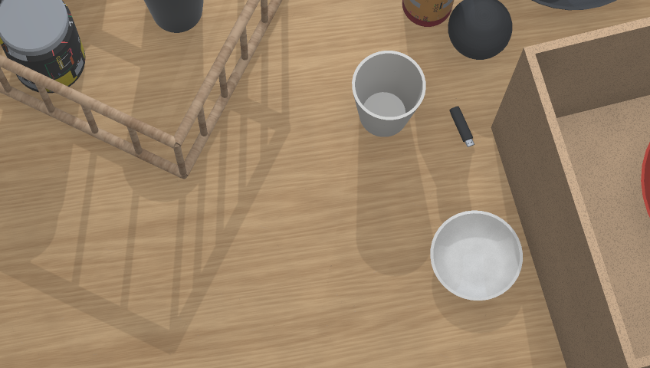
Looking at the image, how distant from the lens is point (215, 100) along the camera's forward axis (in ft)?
4.91

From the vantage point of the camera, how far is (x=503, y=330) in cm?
143.3

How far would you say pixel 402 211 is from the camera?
57.71 inches

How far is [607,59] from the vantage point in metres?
1.35

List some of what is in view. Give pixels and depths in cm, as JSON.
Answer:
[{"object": "bowl", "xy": [476, 255], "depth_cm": 145.0}, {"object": "plug", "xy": [461, 126], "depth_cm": 148.5}]

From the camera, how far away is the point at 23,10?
1396 mm

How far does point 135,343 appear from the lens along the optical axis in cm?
142.1

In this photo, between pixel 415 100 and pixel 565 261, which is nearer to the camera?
pixel 565 261

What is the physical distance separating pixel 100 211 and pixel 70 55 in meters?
0.16

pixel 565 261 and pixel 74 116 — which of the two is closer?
pixel 565 261

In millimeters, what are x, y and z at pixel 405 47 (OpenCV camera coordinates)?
(85, -144, 1517)

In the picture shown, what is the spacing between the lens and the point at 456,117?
148.8cm

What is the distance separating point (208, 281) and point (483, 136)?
1.055ft

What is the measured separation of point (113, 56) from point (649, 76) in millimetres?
552

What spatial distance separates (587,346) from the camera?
1.32 metres

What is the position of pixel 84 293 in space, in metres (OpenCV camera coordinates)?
(-0.240, 0.109, 1.434)

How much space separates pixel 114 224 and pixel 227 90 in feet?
0.58
